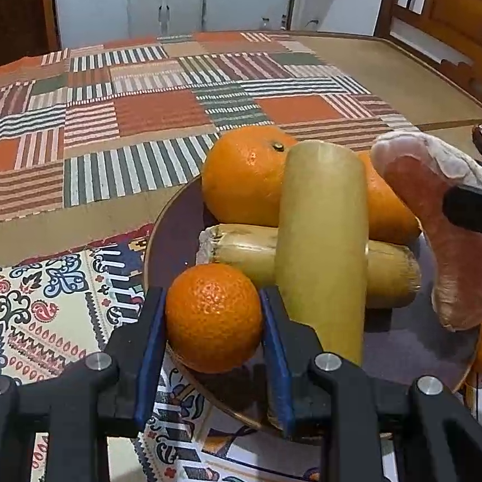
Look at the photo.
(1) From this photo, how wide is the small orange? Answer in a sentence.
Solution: My estimate is 31 millimetres.
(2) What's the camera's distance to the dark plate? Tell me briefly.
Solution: About 189 millimetres from the camera.
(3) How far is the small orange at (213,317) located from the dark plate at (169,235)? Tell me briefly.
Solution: About 95 millimetres apart.
